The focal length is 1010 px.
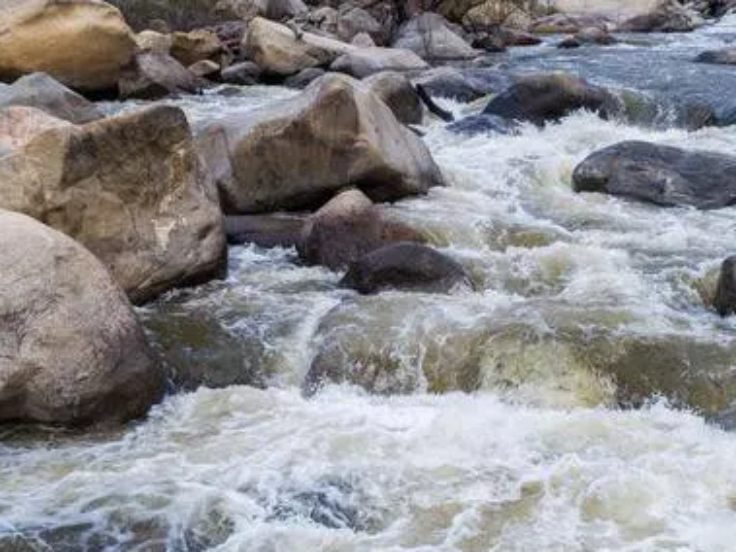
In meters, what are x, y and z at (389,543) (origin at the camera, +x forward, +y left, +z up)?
(5.68, -0.12, -1.53)

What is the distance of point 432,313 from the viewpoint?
28.1ft

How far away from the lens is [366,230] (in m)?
10.4

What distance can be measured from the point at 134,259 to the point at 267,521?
4.01 metres

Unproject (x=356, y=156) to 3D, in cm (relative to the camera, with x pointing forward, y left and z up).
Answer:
(1163, 11, 135)

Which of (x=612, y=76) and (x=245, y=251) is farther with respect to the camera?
(x=612, y=76)

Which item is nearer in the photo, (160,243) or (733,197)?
(160,243)

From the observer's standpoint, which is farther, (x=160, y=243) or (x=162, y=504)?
(x=160, y=243)

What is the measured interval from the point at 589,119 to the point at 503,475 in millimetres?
11029

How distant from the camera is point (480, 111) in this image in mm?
17132

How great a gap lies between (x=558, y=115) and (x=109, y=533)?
40.0 ft

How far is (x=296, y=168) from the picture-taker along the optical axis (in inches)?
452

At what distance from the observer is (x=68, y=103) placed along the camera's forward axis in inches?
601

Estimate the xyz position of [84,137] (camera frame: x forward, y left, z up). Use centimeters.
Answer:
(915, 245, 120)

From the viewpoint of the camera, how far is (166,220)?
9.57m

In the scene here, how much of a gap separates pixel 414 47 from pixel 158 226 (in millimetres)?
19008

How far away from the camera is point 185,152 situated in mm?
9723

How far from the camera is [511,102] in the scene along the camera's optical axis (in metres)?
16.6

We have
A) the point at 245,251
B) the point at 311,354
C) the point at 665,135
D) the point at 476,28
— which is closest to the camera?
the point at 311,354

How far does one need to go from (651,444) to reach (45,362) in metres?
4.20

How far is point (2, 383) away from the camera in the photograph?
701cm

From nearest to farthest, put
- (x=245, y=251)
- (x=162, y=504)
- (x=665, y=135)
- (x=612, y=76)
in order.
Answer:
(x=162, y=504)
(x=245, y=251)
(x=665, y=135)
(x=612, y=76)

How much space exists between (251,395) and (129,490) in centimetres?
162
